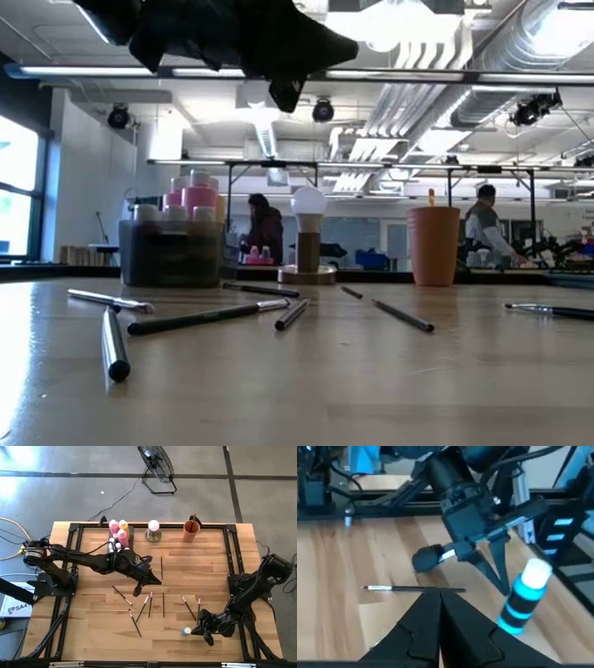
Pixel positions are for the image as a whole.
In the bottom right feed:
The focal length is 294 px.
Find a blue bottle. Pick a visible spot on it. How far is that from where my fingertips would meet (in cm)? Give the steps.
Where the fingertips would meet: pixel (439, 606), depth ~ 11.0 cm
Blue bottle: pixel (525, 597), depth ~ 32.6 cm
Forward = object depth - fingertip depth = 32.6 - 11.0 = 21.6 cm
Right of the fingertips ~ 11.6 cm
Down from the fingertips ~ 2.8 cm
Distance = sqrt(forward**2 + right**2 + down**2) = sqrt(21.6**2 + 11.6**2 + 2.8**2) = 24.7 cm
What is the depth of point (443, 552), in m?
0.399
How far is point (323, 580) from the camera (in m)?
0.398
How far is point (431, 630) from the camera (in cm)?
7.2
